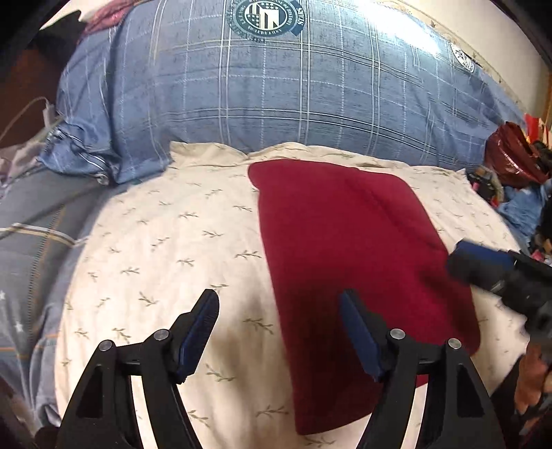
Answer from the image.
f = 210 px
Prompt: Distance of the point at 130,156 from the lens?
A) 62.5 cm
B) 35.2 cm
Response: B)

Prompt: What is the distance between the camera and the point at 381,74?
A) 32.0 cm
B) 68.7 cm
C) 100.6 cm
D) 46.9 cm
Response: A)

Prompt: Which one is more in the foreground, the point at 170,207 or the point at 203,281?
A) the point at 203,281
B) the point at 170,207
Response: A)

Prompt: From the camera, how far is the point at 168,140?
A) 34.6 cm
B) 132.7 cm
C) 67.8 cm
D) 17.7 cm
Response: A)

Prompt: Compute the norm of the vector from the point at 130,156 to the point at 381,74.
A) 166.8 cm
B) 97.5 cm
C) 285.2 cm
D) 57.0 cm
Response: D)

Prompt: Depth to the point at 193,147, please.
A) 17.1 cm
B) 36.0 cm
Response: B)

